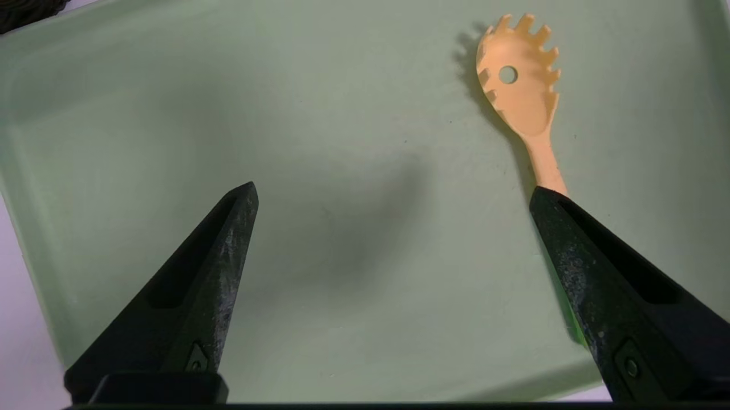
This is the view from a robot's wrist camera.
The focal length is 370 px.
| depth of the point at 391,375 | 8 inches |
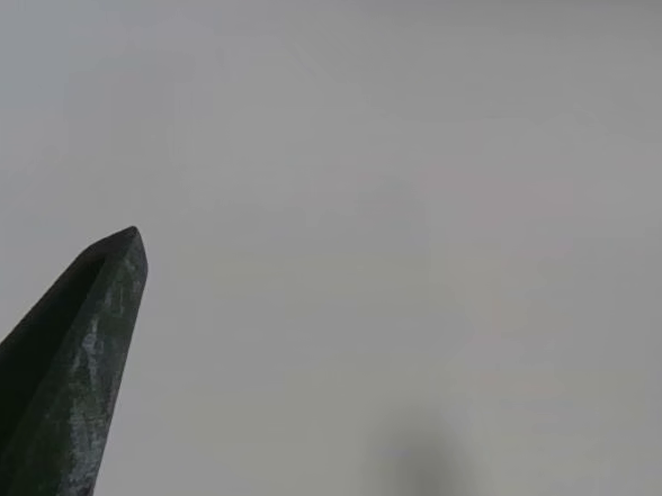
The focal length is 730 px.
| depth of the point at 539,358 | 8 inches |
